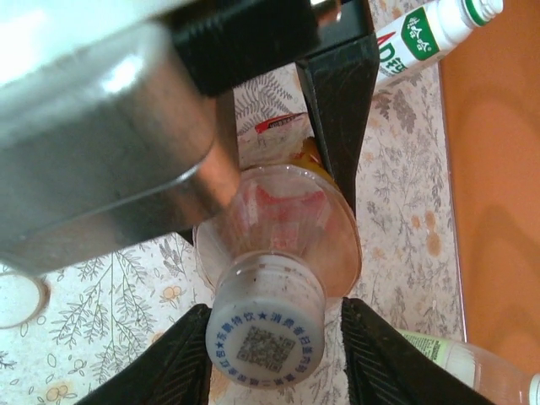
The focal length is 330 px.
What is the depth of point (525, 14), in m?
0.544
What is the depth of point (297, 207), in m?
0.117
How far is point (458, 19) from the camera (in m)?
0.307
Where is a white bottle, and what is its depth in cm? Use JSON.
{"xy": [415, 41], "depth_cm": 33.5}
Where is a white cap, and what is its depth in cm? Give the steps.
Position in the image: (265, 331)
Edge pixels: (264, 387), (266, 254)
Apparent size = sqrt((266 - 264)^2 + (387 - 254)^2) = 133 px
Actual size ≈ 3.5 cm
Depth = focal length * actual size / apparent size = 330 * 3.5 / 133 = 8.7 cm
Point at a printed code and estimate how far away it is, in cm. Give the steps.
Position in the image: (263, 349)
Edge pixels: (244, 341), (287, 357)
Apparent size = sqrt((287 - 244)^2 + (357 - 341)^2) = 46 px
Actual size ≈ 1.1 cm
Depth = focal length * actual size / apparent size = 330 * 1.1 / 46 = 7.9 cm
